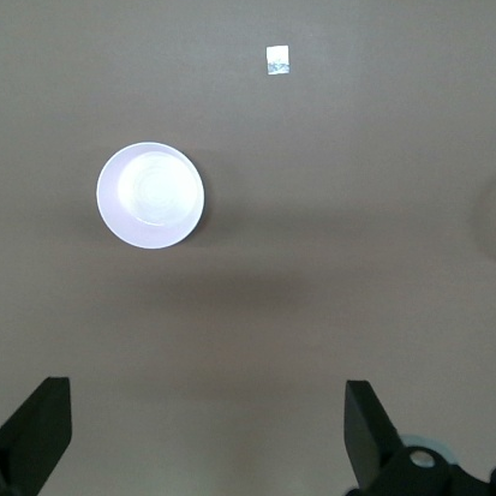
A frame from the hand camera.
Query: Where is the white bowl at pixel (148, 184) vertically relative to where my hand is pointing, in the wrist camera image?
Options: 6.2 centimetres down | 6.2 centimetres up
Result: 6.2 centimetres up
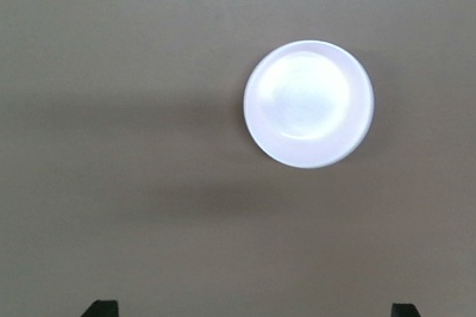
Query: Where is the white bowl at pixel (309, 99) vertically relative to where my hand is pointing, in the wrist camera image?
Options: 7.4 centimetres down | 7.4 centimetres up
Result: 7.4 centimetres up
